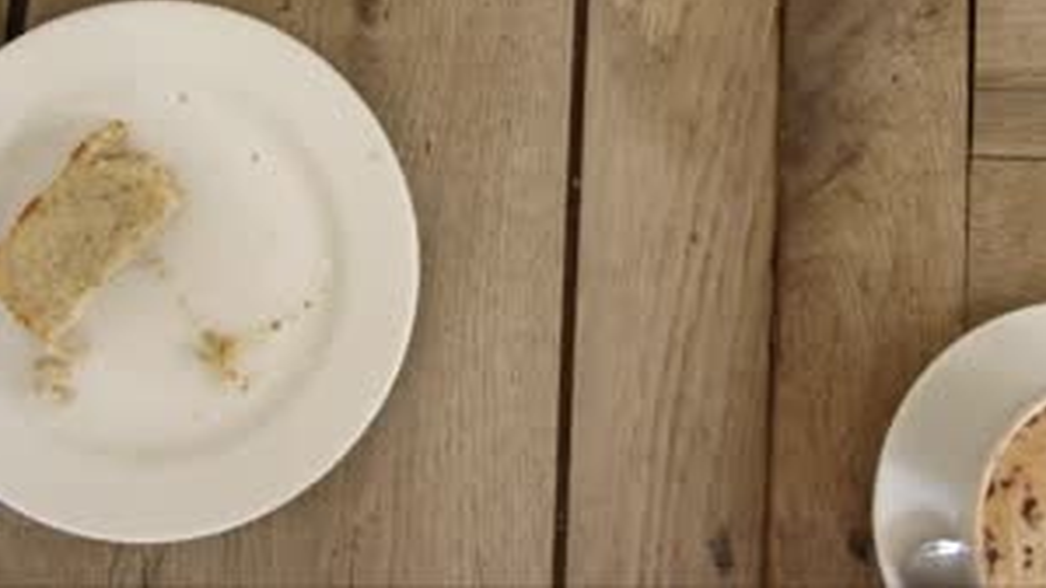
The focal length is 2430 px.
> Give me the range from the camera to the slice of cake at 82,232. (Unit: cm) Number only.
93.5
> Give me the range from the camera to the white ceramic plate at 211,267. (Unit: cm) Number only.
96.8
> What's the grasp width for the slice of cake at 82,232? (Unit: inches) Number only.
1.7
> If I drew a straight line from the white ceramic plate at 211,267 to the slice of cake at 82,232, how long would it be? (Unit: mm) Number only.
57
